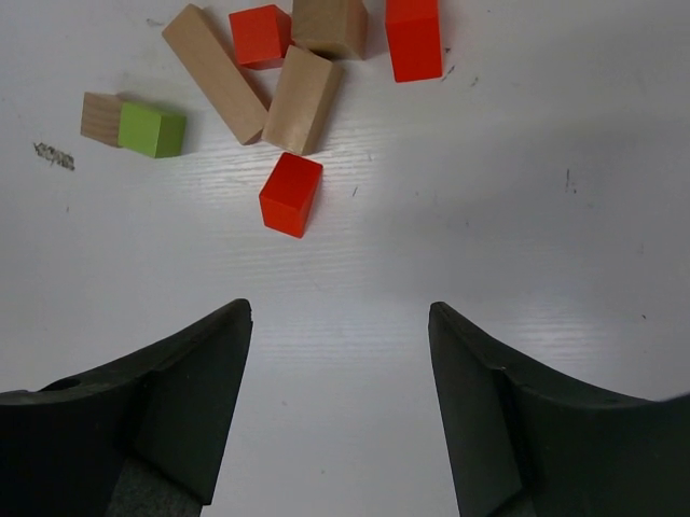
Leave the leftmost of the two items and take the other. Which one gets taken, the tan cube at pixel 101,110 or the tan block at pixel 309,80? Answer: The tan block.
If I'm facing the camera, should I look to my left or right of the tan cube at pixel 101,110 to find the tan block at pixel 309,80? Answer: Left.
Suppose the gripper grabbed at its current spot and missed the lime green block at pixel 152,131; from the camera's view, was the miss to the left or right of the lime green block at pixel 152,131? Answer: Right.
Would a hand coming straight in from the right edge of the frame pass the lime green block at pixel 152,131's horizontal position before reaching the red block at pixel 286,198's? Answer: No.
